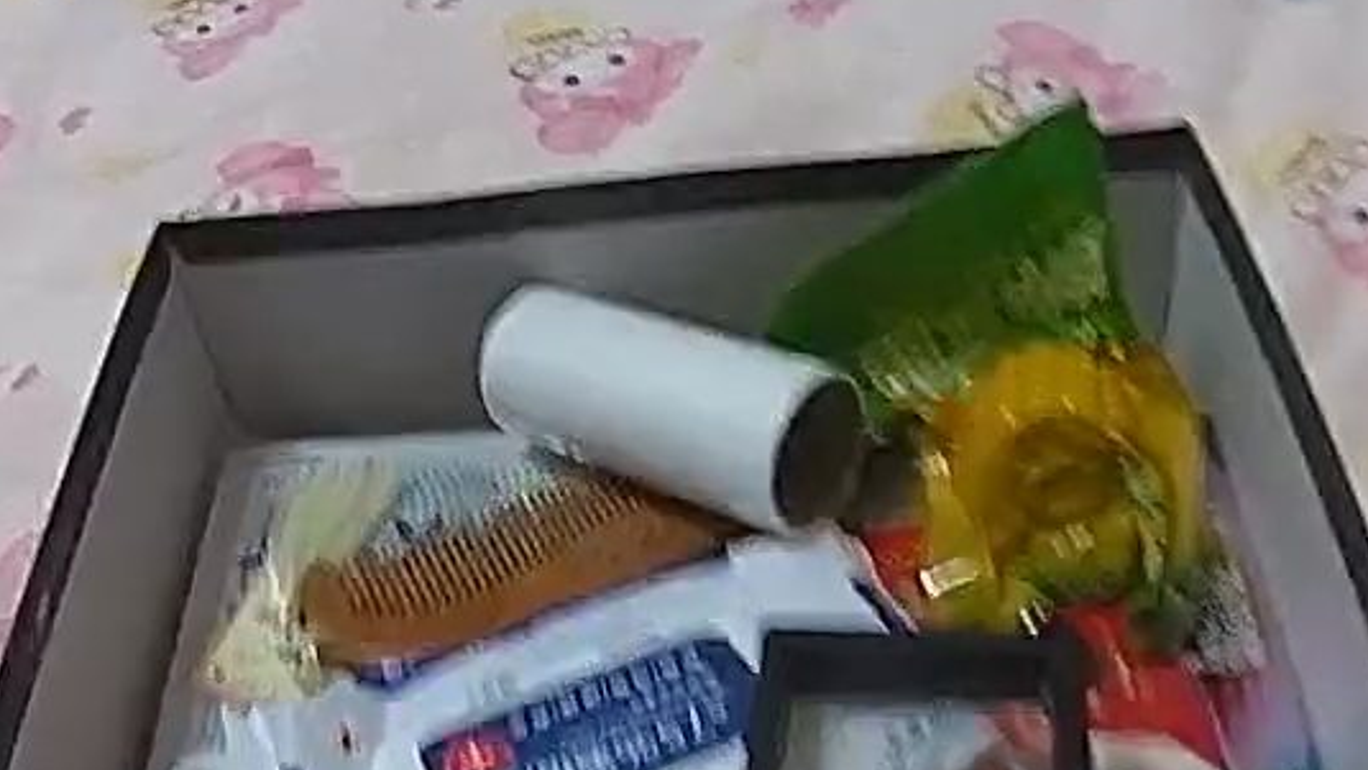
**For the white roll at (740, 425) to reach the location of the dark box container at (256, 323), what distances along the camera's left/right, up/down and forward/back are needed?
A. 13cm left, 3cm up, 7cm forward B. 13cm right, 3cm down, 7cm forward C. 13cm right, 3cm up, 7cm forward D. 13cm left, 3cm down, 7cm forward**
A. 13cm left, 3cm up, 7cm forward

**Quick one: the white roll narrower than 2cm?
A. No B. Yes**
A. No

